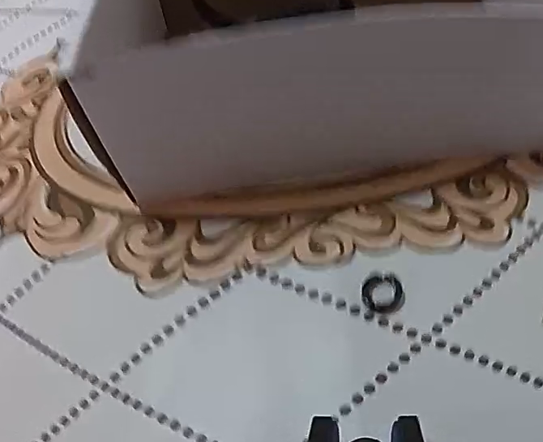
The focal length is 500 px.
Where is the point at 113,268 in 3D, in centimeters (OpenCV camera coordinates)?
(-5.9, 1.6, 18.0)

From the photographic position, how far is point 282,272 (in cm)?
16.9

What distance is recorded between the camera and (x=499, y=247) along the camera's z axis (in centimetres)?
16.2

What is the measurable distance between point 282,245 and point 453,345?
2.67 inches

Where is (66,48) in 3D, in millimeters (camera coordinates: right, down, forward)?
(-65, -55, 140)

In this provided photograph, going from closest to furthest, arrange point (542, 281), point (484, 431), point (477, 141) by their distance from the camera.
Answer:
point (484, 431)
point (542, 281)
point (477, 141)

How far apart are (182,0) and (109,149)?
0.390ft

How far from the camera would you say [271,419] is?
0.142 m

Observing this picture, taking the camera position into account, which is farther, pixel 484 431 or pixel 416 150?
pixel 416 150

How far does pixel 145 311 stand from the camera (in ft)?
0.553

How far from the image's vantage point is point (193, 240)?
180 millimetres

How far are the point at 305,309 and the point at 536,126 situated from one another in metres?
0.111

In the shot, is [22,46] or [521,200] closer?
[521,200]

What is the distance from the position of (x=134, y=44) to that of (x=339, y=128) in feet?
0.317

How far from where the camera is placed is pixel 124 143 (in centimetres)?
15.8

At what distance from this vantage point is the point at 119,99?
5.56 inches

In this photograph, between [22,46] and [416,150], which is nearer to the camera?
[416,150]

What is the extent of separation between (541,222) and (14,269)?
20.9cm

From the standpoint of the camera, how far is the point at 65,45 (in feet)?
0.463

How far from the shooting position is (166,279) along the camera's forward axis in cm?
17.4

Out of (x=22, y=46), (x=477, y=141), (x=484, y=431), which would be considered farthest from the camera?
(x=22, y=46)

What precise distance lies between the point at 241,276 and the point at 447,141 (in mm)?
89

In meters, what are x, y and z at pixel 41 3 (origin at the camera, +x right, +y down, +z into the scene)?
(-0.173, -0.163, 0.314)
